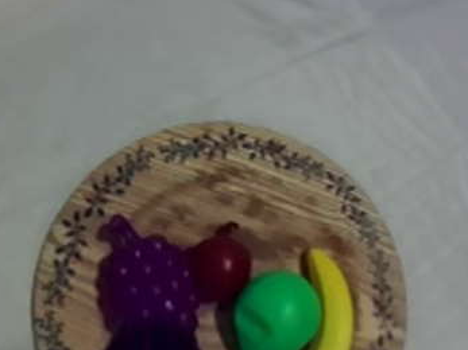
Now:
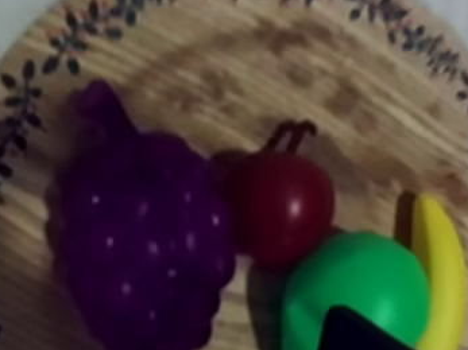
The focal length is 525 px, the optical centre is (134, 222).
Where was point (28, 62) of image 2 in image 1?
[76, 212]
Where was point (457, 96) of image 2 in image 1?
[326, 188]
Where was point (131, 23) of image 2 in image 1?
[128, 184]
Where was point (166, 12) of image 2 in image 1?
[146, 176]
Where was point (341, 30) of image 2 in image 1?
[246, 167]
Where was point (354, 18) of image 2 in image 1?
[252, 158]
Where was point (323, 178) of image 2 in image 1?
[243, 249]
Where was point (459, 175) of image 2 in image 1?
[337, 235]
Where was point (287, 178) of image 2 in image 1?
[221, 250]
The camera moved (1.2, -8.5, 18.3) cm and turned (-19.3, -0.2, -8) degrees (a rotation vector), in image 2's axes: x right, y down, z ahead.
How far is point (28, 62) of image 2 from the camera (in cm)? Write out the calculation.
Same point in image 1: (76, 212)
Lens distortion: too large to triangulate
Depth ≈ 22.6 cm
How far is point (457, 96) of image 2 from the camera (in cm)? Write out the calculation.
Same point in image 1: (326, 188)
Lens distortion: too large to triangulate
Depth ≈ 24.3 cm
